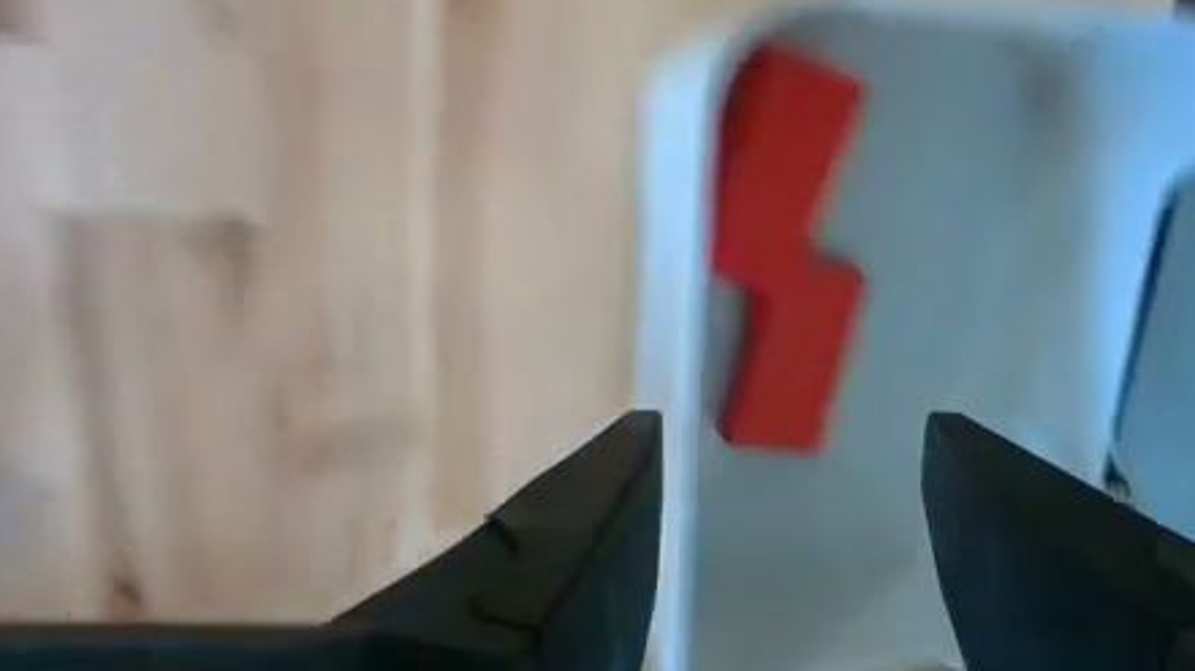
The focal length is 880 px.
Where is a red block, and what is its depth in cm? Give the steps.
Position in the image: (805, 313)
Edges: (769, 449), (816, 259)
Apparent size = sqrt((816 - 769)^2 + (449 - 259)^2) = 196 px
Real size: about 6.1 cm
Depth = focal length * real size / apparent size = 880 * 6.1 / 196 = 27.4 cm
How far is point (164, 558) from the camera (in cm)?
24.3
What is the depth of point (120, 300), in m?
0.220
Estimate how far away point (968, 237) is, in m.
0.287
